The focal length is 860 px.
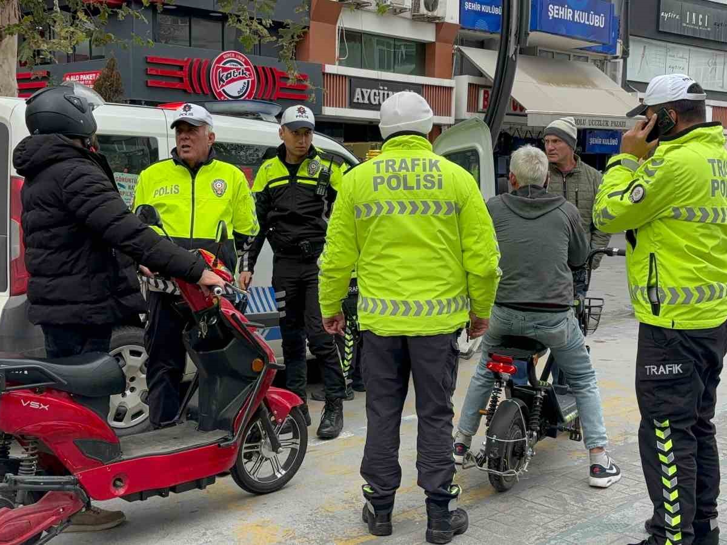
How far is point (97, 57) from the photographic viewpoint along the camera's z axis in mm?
16692

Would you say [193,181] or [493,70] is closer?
[193,181]

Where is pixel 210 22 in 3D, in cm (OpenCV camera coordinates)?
(-308, -503, 1720)

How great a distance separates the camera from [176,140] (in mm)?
4933

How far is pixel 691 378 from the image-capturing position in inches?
134

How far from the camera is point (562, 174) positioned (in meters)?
5.67

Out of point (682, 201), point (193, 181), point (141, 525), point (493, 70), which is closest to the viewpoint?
point (682, 201)

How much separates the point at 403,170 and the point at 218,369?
1.38 metres

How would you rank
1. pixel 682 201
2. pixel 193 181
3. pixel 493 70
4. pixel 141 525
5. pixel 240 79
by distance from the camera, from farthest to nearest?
pixel 493 70
pixel 240 79
pixel 193 181
pixel 141 525
pixel 682 201

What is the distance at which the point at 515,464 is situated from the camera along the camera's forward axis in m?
4.40

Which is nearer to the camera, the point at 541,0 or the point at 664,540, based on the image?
the point at 664,540

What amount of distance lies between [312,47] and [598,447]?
14931 millimetres

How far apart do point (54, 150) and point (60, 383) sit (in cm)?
104

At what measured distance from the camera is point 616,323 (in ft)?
33.5

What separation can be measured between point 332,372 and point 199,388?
1.41m

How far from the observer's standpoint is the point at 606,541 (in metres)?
3.88

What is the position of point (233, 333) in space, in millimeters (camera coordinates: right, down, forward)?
(-638, 299, 4196)

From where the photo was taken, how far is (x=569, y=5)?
73.0 ft

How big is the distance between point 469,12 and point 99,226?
62.6 ft

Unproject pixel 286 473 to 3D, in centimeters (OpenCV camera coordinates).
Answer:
(-41, 107, 455)

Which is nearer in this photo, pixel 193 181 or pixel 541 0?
pixel 193 181

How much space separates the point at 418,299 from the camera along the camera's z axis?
12.3 feet

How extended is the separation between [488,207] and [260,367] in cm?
150
